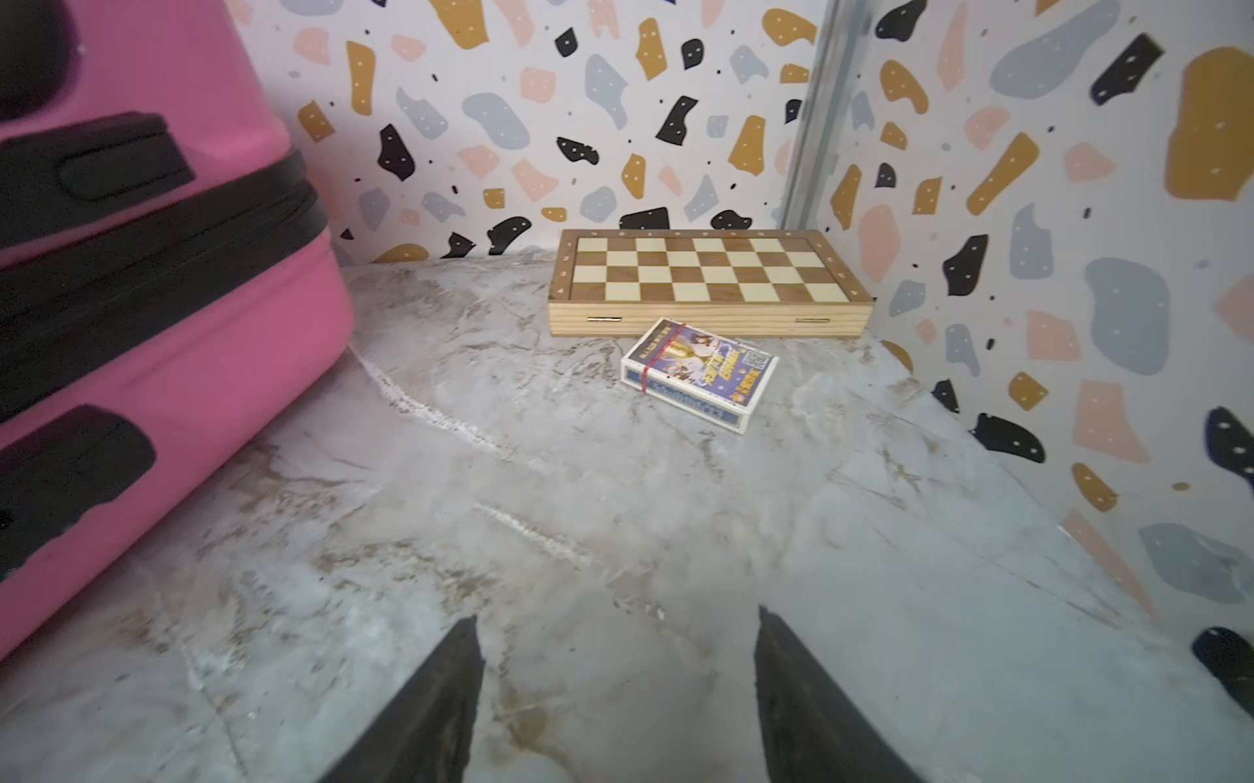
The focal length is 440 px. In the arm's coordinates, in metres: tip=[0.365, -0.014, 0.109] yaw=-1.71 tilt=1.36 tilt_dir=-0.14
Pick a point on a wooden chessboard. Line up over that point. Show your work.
Wooden chessboard: at (755, 284)
Spot straight below the gripper: (616, 768)
Gap right in the image ≈ 0.104 m
Gap up in the image ≈ 0.268 m
Image right, in the arm's axes = (cos(yaw), sin(yaw)) = (cos(-1.71), sin(-1.71)) = (-0.139, -0.990)
Image up, in the arm's axes = (-sin(yaw), cos(yaw)) = (0.990, -0.139)
Move = gap right · image right + gap up · image up = 0.104 · (-0.139, -0.990) + 0.268 · (0.990, -0.139) = (0.251, -0.140) m
New position = tip + move = (0.365, -0.014) + (0.251, -0.140) = (0.616, -0.154) m
Length of the move = √(0.251² + (-0.140)²) = 0.287 m
Lined up before moving (within 0.02 m)? 0.287 ≥ 0.02, so no
